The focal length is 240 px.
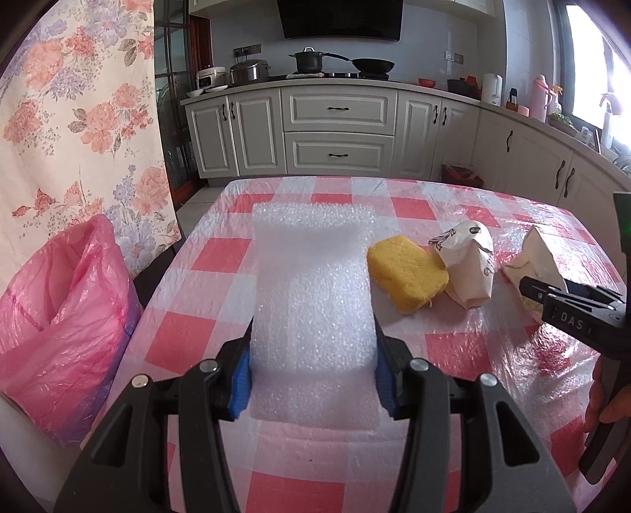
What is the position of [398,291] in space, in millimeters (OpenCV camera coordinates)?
(64, 24, 176)

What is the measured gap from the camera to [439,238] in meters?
0.203

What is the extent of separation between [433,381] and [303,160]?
5.510ft

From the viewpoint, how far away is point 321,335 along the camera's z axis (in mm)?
92

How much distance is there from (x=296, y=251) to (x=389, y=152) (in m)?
1.594

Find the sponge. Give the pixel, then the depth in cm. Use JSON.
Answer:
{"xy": [406, 276], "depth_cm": 17.8}

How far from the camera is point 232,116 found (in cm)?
140.6

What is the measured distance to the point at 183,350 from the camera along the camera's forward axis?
0.168m

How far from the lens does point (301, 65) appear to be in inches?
51.18

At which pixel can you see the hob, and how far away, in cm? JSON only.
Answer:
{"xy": [343, 75], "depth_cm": 122.9}

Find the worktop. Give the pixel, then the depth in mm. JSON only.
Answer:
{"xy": [197, 343], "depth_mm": 173}

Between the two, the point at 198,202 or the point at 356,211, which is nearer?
the point at 356,211

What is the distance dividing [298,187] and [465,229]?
0.826ft

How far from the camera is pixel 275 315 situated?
96mm

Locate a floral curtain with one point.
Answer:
(75,118)

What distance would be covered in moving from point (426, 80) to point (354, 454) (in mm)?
2059

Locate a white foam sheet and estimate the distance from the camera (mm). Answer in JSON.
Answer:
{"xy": [316, 288], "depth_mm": 101}

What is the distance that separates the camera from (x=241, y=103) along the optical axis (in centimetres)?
134.0

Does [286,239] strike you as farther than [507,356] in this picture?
No

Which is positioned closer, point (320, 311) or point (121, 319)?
point (320, 311)

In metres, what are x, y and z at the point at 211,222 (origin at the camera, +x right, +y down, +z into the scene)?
(-0.137, -0.050, 0.303)

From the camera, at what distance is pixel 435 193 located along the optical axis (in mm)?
345
